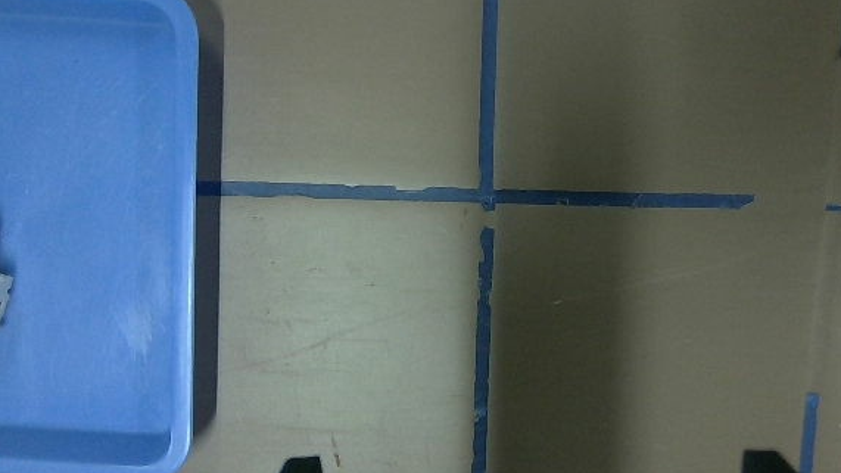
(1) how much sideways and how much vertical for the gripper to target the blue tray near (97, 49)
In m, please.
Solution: Left by 0.261m and up by 0.140m
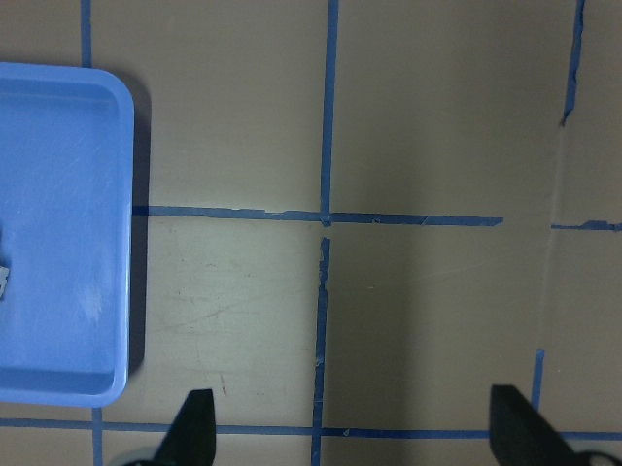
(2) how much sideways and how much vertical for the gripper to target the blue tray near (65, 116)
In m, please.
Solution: Left by 0.258m and up by 0.143m
